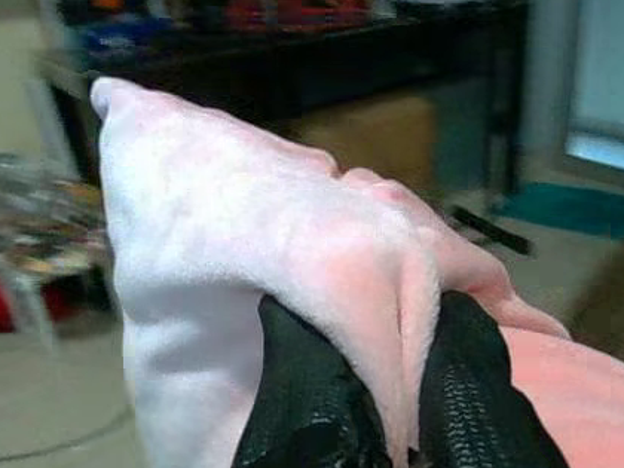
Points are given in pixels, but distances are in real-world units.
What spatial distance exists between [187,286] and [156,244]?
16 millimetres

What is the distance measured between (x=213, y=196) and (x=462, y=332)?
2.44 inches

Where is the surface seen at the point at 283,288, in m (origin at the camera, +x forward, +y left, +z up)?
(0.079, 0.004, -0.007)

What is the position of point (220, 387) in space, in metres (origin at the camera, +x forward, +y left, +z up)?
(0.115, 0.017, -0.029)

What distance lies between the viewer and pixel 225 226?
0.106 meters

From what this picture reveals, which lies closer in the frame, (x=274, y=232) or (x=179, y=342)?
(x=274, y=232)

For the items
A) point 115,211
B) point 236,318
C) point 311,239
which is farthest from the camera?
point 115,211

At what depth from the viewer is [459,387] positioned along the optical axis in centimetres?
6.5

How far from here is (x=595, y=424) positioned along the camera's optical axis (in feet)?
0.383

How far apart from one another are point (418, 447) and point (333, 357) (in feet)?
0.044

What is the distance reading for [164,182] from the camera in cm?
13.5

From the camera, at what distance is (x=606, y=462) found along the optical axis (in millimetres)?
106

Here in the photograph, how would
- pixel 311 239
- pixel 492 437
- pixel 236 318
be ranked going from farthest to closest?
pixel 236 318 → pixel 311 239 → pixel 492 437

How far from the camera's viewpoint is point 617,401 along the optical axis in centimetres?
12.6

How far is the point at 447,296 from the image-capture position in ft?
0.269

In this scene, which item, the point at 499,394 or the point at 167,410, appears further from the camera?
the point at 167,410

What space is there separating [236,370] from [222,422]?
0.038 ft

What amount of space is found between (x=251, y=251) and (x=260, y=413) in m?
0.033

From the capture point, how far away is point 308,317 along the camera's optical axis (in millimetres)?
72

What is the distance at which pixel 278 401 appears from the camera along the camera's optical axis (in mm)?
64

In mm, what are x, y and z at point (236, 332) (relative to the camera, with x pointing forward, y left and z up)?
(108, 13, -18)

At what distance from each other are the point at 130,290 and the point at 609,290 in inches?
20.63

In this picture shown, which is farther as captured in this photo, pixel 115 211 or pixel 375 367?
pixel 115 211
